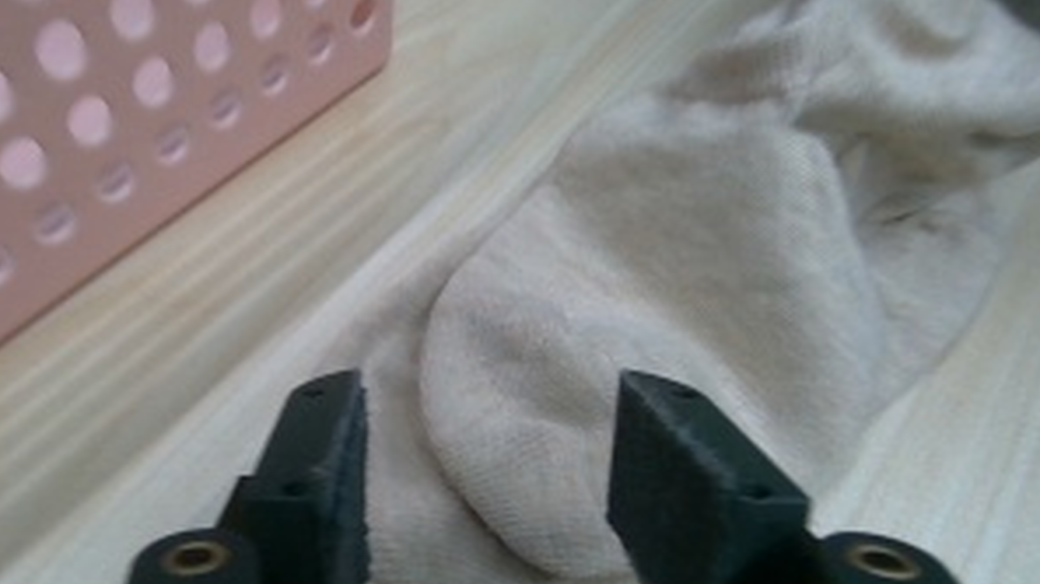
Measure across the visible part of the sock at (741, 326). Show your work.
Actual size ~ 8.7 cm
Edges: (568, 141), (853, 445)
Size in pixels = sqrt((853 - 568)**2 + (445 - 141)**2) = 417 px
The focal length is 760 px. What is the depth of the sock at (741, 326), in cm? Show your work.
Distance = focal length * actual size / size in pixels = 760 * 8.7 / 417 = 15.9 cm
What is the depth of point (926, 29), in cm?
15.2
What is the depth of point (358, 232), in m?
0.181
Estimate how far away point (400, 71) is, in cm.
20.9
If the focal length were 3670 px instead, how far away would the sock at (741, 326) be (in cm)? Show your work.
Distance = focal length * actual size / size in pixels = 3670 * 8.7 / 417 = 76.6 cm
